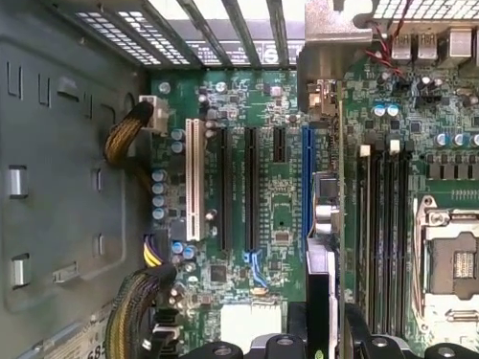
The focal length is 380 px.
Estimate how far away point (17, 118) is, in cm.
15.9
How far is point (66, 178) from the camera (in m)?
0.192
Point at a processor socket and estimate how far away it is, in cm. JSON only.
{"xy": [464, 276], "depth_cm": 27.7}
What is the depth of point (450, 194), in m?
0.275
